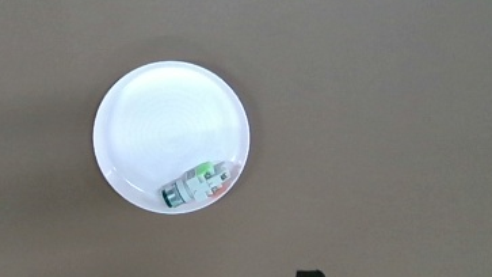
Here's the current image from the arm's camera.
The pink plate is approximately 0.187 m in width.
The image puts the pink plate at a depth of 0.631 m.
